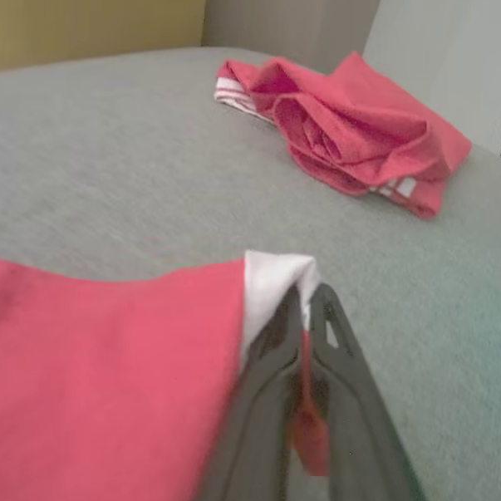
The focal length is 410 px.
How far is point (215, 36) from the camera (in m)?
0.65
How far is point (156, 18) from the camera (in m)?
0.53
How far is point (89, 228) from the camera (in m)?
0.18
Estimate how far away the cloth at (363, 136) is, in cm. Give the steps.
Actual span: about 15.3 cm
Endpoints: (265, 63), (442, 196)
Apparent span = sqrt((442 - 265)^2 + (196 - 63)^2) = 221 px
Distance = focal length * actual span / apparent span = 410 * 15.3 / 221 = 28.4 cm
